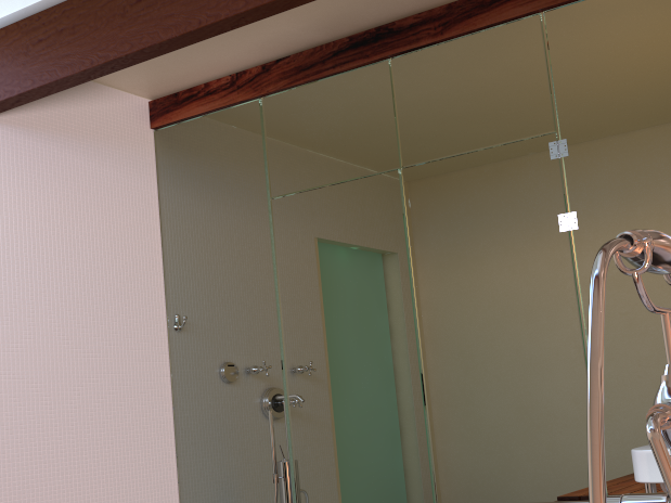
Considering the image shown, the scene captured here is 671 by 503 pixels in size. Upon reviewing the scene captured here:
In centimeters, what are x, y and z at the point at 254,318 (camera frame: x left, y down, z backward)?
(36, 30, -429)

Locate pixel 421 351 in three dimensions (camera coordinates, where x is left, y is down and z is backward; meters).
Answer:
(-0.34, 0.40, -3.79)

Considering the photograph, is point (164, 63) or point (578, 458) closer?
point (578, 458)

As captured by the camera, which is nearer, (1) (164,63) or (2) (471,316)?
(2) (471,316)

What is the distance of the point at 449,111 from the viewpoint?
12.6ft

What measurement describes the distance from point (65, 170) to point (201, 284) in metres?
0.77

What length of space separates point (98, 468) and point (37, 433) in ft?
1.11

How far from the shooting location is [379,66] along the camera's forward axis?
161 inches

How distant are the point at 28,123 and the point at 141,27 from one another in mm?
1022

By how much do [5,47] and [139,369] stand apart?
4.85ft

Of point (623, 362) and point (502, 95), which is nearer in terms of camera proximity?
point (623, 362)

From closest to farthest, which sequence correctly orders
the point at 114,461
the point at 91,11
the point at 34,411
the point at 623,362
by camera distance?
the point at 623,362 < the point at 91,11 < the point at 34,411 < the point at 114,461

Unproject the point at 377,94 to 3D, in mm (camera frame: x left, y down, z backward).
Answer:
(-180, -655, -4069)

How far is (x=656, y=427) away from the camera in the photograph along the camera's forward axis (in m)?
0.63

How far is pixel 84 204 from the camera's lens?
434 cm

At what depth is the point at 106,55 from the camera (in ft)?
11.5

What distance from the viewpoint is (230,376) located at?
434 cm

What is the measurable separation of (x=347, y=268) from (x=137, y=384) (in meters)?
1.13

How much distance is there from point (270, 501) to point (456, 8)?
2214 mm

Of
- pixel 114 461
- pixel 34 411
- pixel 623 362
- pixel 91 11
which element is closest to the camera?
pixel 623 362

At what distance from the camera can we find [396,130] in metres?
3.99

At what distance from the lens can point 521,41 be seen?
12.2ft

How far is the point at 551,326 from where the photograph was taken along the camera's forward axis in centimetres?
348
